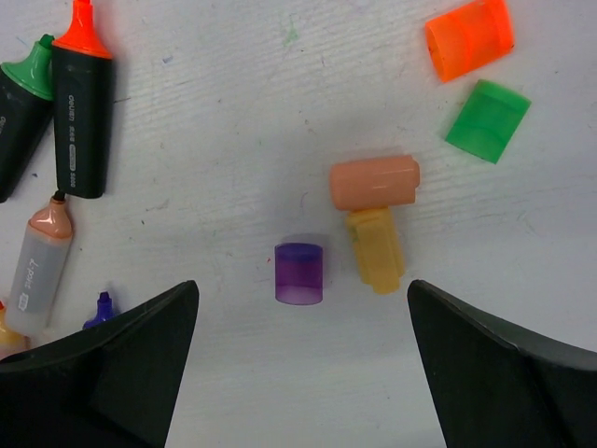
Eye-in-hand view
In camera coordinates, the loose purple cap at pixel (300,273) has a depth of 19.4 cm.
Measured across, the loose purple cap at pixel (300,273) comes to 2.5 cm.
